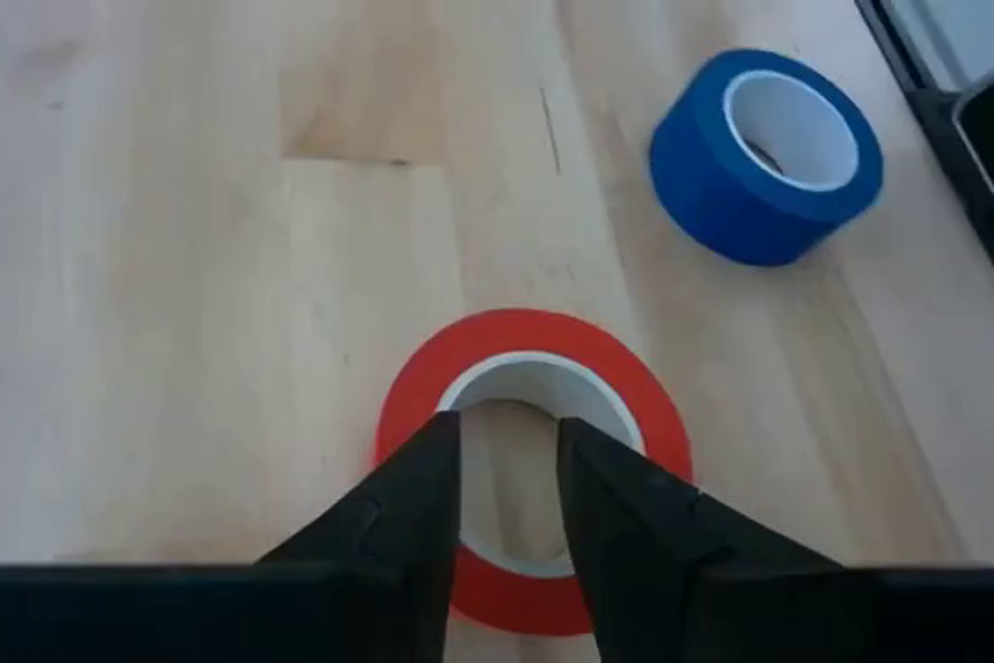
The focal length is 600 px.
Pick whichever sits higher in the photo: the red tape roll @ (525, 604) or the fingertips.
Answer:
the fingertips
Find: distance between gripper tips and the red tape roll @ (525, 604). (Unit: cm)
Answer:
2.9
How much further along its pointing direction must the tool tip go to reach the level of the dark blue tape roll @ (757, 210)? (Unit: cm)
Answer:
6.2
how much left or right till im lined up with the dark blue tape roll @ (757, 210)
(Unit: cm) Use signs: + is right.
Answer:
+7.0
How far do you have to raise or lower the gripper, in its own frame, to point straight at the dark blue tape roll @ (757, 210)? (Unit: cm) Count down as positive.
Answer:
-3.3
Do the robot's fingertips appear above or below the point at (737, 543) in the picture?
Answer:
above
